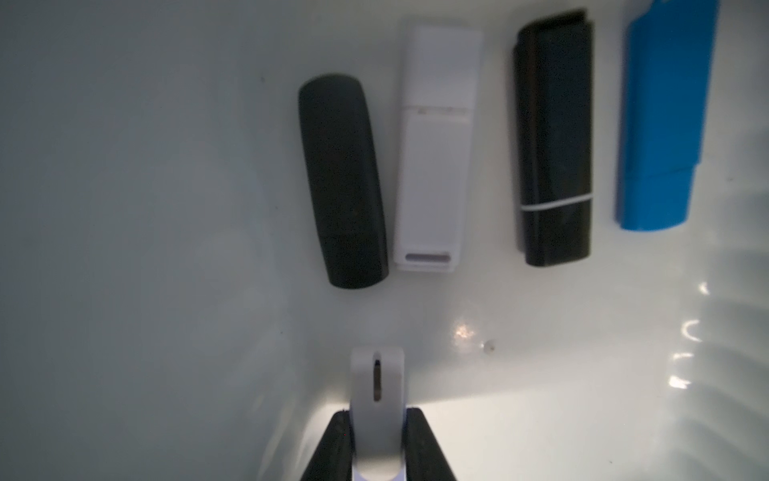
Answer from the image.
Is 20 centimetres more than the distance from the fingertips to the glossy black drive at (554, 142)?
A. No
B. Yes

B. Yes

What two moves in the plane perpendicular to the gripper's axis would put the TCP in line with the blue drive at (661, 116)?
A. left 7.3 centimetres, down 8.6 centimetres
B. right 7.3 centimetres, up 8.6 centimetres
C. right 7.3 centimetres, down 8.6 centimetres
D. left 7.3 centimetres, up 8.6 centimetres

B. right 7.3 centimetres, up 8.6 centimetres

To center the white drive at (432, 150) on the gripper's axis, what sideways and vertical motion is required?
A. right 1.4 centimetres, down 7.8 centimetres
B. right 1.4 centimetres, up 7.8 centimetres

B. right 1.4 centimetres, up 7.8 centimetres

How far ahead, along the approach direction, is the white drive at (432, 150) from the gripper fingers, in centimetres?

1.3 centimetres.

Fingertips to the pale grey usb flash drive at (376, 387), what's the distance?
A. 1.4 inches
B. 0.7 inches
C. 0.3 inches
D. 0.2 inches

B. 0.7 inches

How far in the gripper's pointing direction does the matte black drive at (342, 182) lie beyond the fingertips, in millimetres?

10 millimetres.

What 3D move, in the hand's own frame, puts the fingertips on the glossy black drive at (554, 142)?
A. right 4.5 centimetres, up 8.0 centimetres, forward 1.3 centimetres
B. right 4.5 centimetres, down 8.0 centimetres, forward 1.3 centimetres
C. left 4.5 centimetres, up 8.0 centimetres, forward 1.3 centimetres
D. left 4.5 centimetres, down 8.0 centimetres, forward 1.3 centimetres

A. right 4.5 centimetres, up 8.0 centimetres, forward 1.3 centimetres

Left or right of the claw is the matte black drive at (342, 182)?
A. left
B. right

A. left

